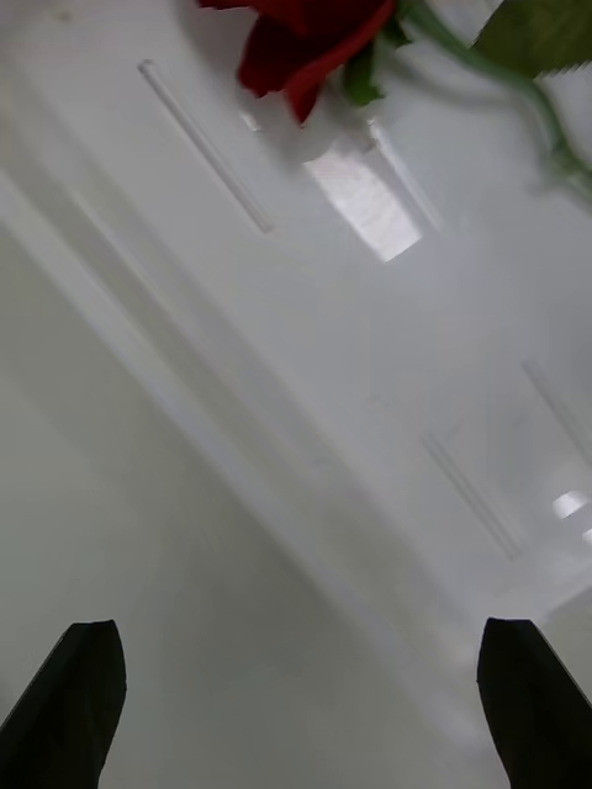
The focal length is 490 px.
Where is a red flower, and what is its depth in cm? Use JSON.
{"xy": [296, 51], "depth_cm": 16.9}
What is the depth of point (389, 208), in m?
0.191
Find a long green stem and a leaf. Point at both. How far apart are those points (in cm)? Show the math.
Long green stem: at (561, 152), depth ≈ 18.4 cm
Leaf: at (357, 78), depth ≈ 16.8 cm
Gap in the image plane ≈ 8.3 cm
Depth gap = 18.4 - 16.8 = 1.6 cm
Distance = √(gap in the image plane² + depth gap²) = √(8.3² + 1.6²) = 8.5 cm
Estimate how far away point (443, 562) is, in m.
0.224
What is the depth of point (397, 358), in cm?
20.4
